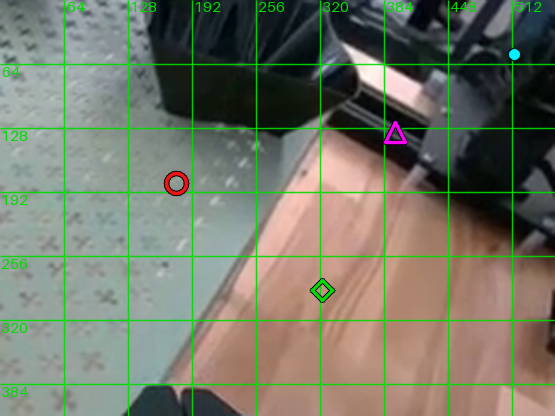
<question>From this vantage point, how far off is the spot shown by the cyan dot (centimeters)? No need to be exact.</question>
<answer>68 cm</answer>
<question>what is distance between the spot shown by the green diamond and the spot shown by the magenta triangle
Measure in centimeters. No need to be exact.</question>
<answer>22 cm</answer>
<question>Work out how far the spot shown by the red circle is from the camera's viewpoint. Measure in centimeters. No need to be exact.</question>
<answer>28 cm</answer>
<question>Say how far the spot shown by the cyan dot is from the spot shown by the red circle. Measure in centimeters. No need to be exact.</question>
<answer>47 cm</answer>
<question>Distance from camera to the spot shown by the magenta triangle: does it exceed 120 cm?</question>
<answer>no</answer>
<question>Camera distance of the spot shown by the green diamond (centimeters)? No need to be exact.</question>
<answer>52 cm</answer>
